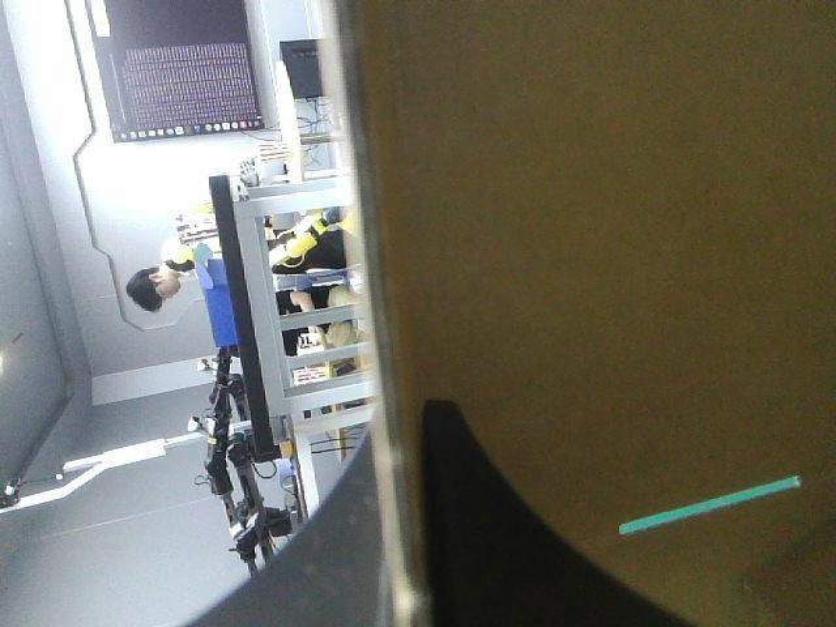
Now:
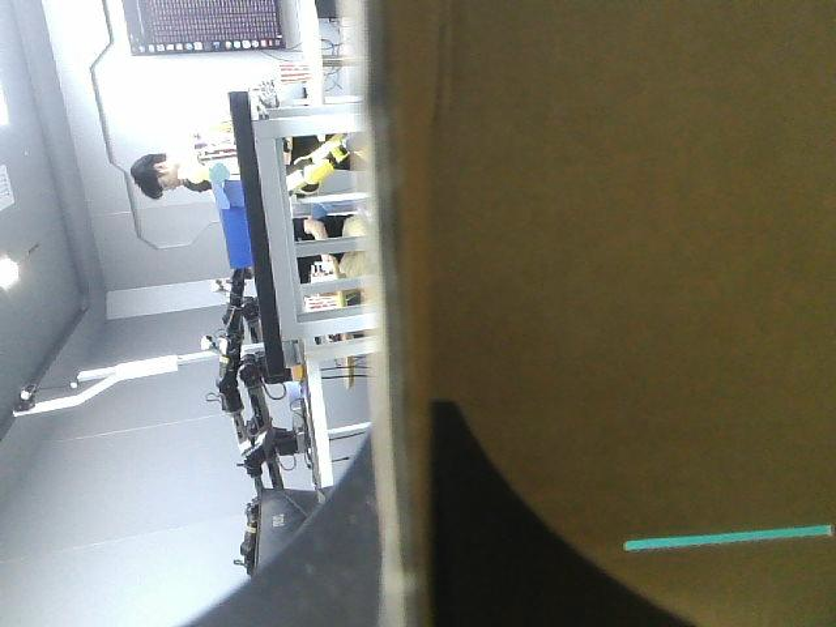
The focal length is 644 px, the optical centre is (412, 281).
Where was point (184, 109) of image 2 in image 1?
[167, 191]
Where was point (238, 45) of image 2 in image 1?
[218, 127]
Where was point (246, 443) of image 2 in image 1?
[237, 526]
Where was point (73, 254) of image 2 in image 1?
[58, 341]
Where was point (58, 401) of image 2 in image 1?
[43, 495]
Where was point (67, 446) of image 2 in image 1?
[53, 541]
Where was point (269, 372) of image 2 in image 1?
[258, 450]
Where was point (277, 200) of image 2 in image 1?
[260, 275]
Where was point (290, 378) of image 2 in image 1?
[280, 455]
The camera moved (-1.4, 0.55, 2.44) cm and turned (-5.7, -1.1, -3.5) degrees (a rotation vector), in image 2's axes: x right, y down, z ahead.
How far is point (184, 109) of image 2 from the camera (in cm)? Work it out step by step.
Same point in image 1: (167, 191)
Lens distortion: small
Corrected for the turn = (167, 191) rotated by (5.7, 1.1, 3.5) degrees = (184, 111)
Shift in y = 111 - 109 = 2 px, too small to triangulate
Depth ≈ 508.9 cm
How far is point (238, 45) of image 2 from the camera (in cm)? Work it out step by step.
Same point in image 1: (218, 127)
Lens distortion: small
Corrected for the turn = (218, 127) rotated by (5.7, 1.1, 3.5) degrees = (238, 47)
Shift in y = 47 - 45 = 2 px, too small to triangulate
Depth ≈ 512.8 cm
